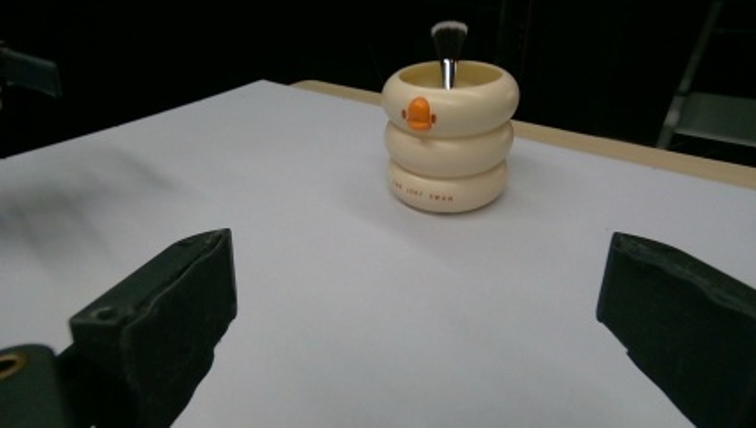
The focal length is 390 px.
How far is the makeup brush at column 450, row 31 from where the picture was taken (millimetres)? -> 306 mm or so.
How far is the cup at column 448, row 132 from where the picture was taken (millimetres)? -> 267 mm or so.
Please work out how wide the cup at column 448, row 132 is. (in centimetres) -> Somewhere near 9.7 cm.
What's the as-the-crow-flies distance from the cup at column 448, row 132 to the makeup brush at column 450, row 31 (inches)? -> It's about 3.8 in.
